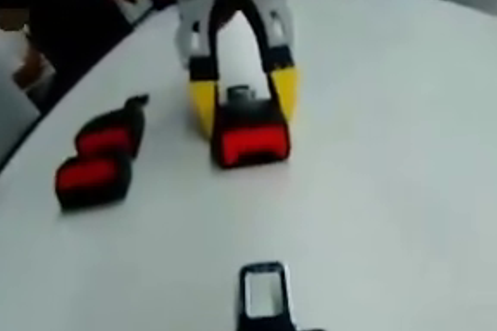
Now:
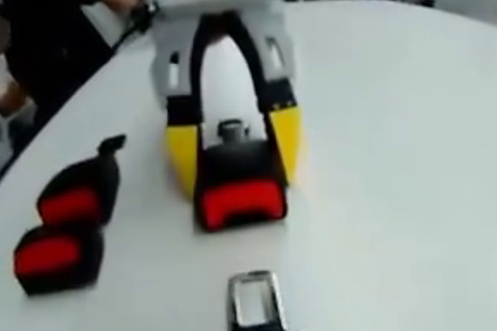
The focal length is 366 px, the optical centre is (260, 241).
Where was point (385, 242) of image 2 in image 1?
[366, 175]
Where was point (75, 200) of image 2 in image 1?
[109, 136]
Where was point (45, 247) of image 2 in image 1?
[84, 168]
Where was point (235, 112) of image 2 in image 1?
[244, 79]
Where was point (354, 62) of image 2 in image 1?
[358, 42]
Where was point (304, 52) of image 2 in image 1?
[308, 28]
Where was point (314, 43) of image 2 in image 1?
[322, 22]
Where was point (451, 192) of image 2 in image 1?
[428, 144]
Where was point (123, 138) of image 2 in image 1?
[147, 97]
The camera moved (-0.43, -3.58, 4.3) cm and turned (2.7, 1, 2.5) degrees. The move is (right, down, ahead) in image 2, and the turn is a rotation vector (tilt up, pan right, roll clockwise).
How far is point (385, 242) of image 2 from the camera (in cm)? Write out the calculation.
Same point in image 1: (366, 175)
Lens distortion: too large to triangulate
Estimated depth ≈ 18.8 cm
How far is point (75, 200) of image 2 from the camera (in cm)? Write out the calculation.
Same point in image 1: (109, 136)
Lens distortion: too large to triangulate
Estimated depth ≈ 20.8 cm
